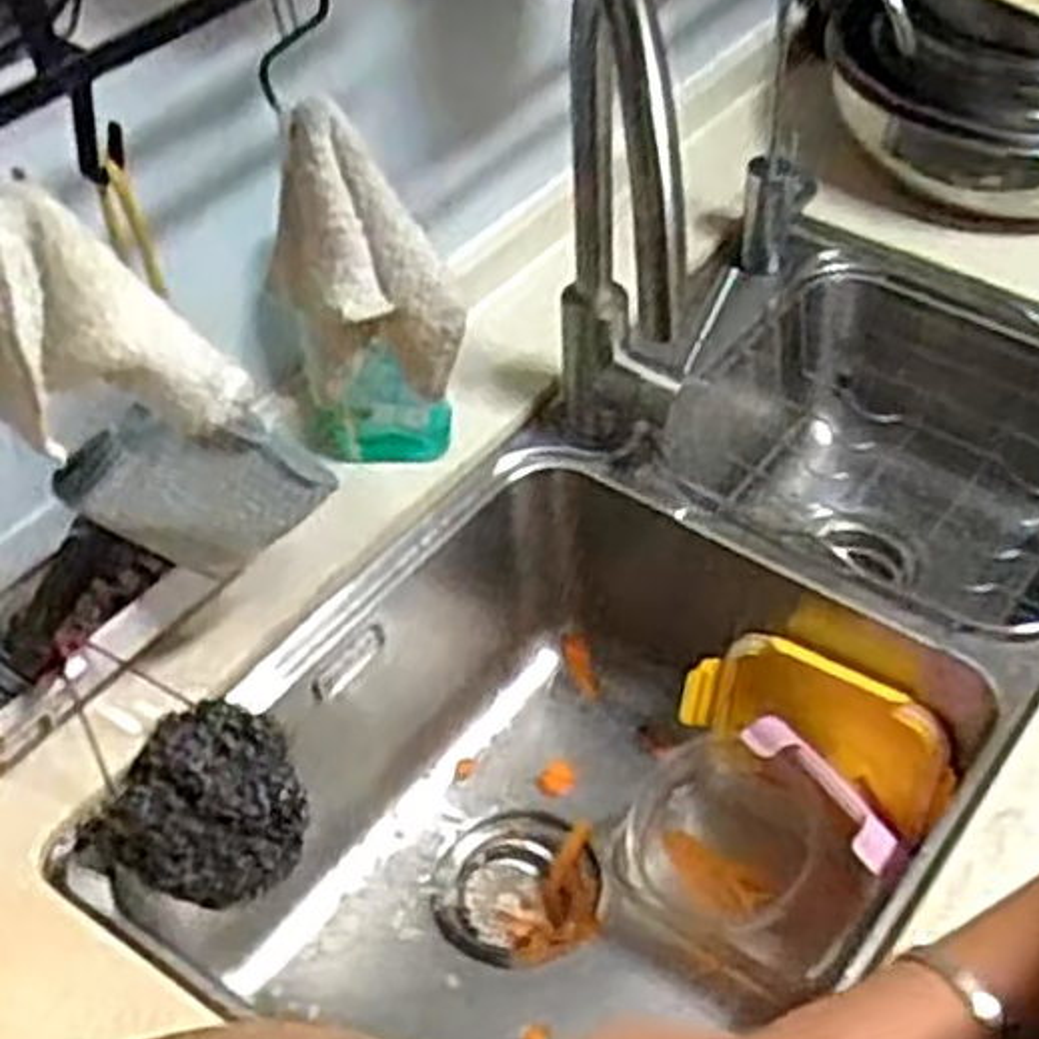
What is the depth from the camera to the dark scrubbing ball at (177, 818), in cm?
73.7
